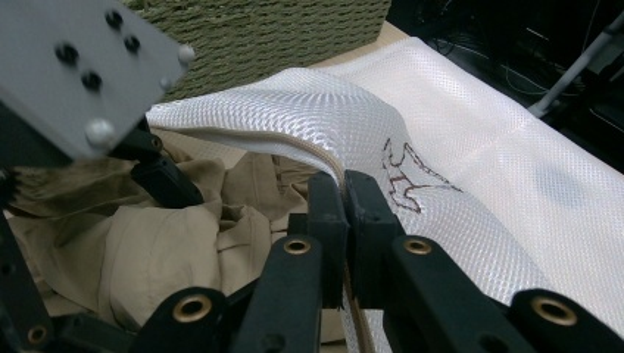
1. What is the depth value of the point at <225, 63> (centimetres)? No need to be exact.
About 30 centimetres.
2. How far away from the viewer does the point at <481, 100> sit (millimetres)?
About 373 millimetres.
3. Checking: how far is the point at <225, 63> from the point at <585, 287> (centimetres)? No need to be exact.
About 36 centimetres.
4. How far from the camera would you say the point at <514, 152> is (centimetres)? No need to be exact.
About 33 centimetres.
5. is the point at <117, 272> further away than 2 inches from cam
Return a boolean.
True
